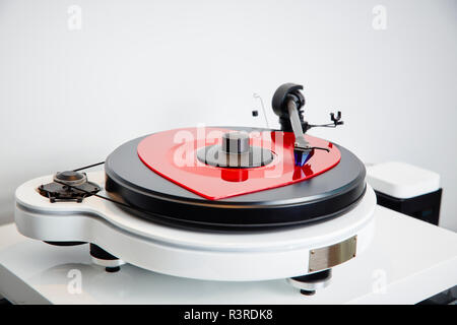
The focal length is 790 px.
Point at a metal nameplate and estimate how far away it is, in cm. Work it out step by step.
Location: (332, 254)
Opposite edges: (309, 265), (356, 244)
Apparent size = √((356 − 309)² + (265 − 244)²) = 51 px
True size ≈ 5.7 cm
Depth = focal length × true size ÷ apparent size = 790 × 5.7 ÷ 51 = 88.3 cm
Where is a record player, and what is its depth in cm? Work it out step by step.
Location: (213, 202)
Opposite edges: (15, 211), (375, 196)
Apparent size = √((375 − 15)² + (211 − 196)²) = 360 px
True size ≈ 40.4 cm
Depth = focal length × true size ÷ apparent size = 790 × 40.4 ÷ 360 = 88.7 cm
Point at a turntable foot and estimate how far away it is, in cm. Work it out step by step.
Location: (311, 281)
Opposite edges: (291, 285), (331, 276)
Apparent size = √((331 − 291)² + (285 − 276)²) = 41 px
True size ≈ 4.6 cm
Depth = focal length × true size ÷ apparent size = 790 × 4.6 ÷ 41 = 88.6 cm
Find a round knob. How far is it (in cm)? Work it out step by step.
Location: (70, 178)
Opposite edges: (54, 177), (86, 179)
Apparent size = √((86 − 54)² + (179 − 177)²) = 32 px
True size ≈ 3.9 cm
Depth = focal length × true size ÷ apparent size = 790 × 3.9 ÷ 32 = 96.3 cm
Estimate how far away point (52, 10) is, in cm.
108.2
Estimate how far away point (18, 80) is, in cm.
107.8
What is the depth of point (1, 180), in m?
1.103
